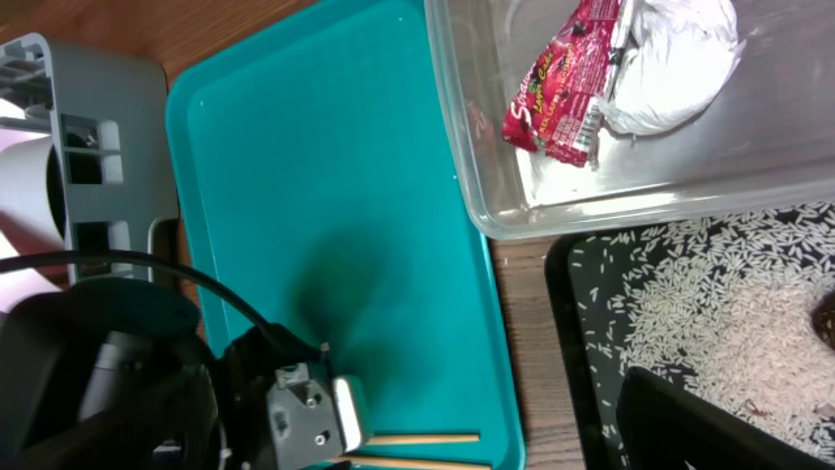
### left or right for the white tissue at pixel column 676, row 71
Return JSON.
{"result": "right"}

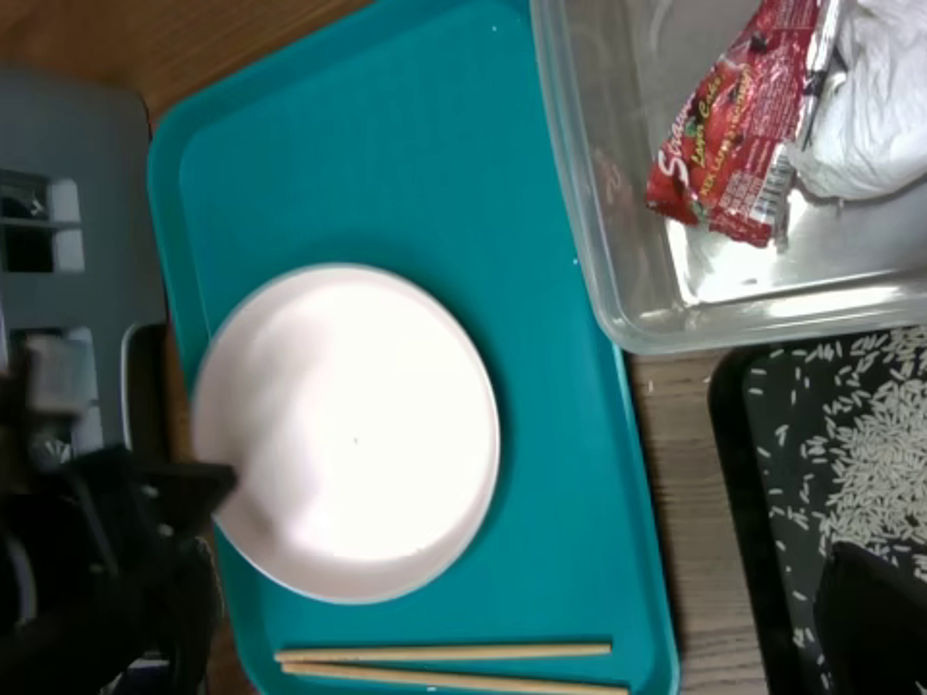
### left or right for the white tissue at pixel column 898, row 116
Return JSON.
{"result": "right"}

